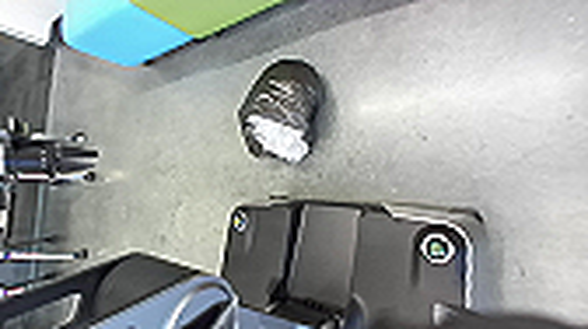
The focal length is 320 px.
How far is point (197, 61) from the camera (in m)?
1.596
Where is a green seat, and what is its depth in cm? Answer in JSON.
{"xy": [201, 19], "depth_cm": 128.9}
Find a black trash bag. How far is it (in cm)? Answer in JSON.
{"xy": [285, 99], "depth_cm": 99.3}
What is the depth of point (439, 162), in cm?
90.5
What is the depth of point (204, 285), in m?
0.324
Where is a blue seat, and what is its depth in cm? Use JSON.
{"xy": [110, 29], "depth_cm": 136.4}
